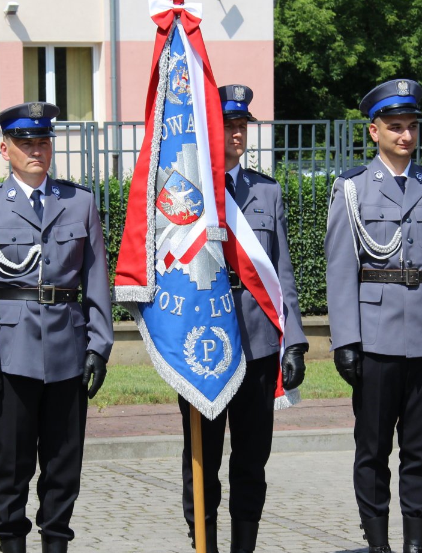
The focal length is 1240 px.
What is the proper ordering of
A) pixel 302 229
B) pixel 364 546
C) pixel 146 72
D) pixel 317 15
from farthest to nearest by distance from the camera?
pixel 317 15
pixel 146 72
pixel 302 229
pixel 364 546

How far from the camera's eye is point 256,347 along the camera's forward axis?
18.5 ft

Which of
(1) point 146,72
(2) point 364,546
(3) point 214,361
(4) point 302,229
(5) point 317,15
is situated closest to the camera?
(3) point 214,361

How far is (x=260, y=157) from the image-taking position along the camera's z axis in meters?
13.1

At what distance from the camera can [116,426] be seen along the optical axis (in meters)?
9.66

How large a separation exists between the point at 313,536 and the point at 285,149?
674 centimetres

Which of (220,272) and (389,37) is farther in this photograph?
(389,37)

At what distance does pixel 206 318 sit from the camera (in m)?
5.49

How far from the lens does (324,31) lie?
42502 millimetres

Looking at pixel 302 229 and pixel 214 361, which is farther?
pixel 302 229

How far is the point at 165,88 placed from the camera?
561 cm

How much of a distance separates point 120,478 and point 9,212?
335 cm

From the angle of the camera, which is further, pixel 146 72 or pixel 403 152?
pixel 146 72

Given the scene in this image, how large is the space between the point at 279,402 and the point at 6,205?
4.98 ft

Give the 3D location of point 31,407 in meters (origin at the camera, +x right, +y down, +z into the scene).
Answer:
(-0.78, 0.57, 5.44)

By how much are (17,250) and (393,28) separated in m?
40.0

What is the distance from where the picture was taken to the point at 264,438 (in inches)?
223

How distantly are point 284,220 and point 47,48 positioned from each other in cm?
1604

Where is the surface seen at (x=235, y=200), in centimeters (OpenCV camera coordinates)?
(11, -35, 574)

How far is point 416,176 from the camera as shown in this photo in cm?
587

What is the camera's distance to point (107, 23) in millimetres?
20906

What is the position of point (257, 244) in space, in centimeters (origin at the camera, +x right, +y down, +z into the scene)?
(21, -14, 565)

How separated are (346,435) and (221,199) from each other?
428 cm
